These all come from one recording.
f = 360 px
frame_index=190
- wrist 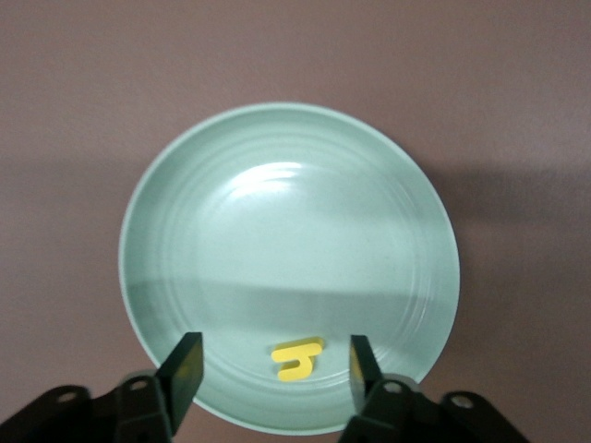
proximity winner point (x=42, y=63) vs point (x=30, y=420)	point (x=30, y=420)
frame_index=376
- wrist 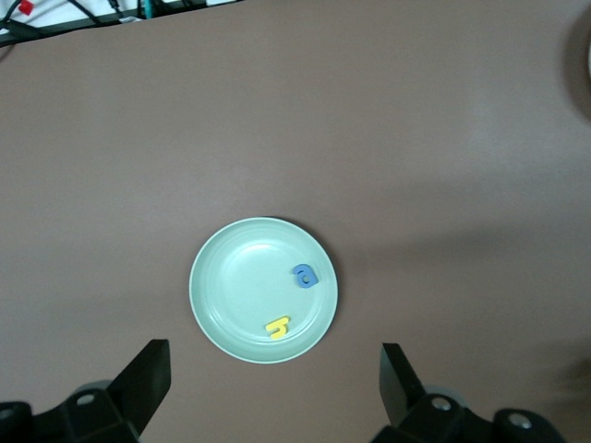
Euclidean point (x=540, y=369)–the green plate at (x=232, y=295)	43.5 centimeters
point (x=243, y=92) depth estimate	48.4 centimeters
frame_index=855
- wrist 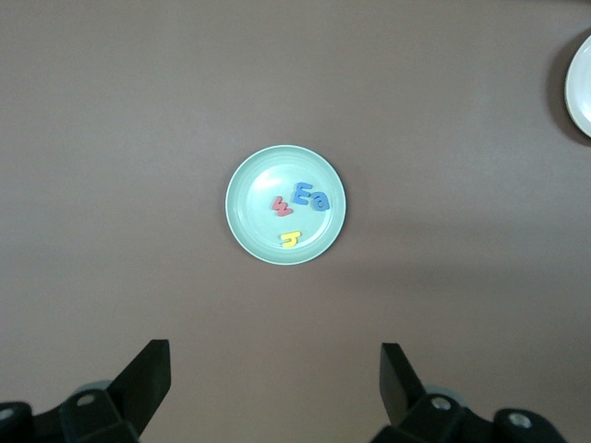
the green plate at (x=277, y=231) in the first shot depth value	22.5 centimeters
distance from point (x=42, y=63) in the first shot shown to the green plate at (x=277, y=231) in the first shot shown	19.1 centimeters
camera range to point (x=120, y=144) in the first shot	23.5 centimeters
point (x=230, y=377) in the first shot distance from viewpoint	24.1 centimeters
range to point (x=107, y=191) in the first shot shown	24.2 centimeters
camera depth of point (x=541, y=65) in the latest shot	58.4 centimeters
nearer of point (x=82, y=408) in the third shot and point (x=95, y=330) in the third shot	point (x=82, y=408) in the third shot
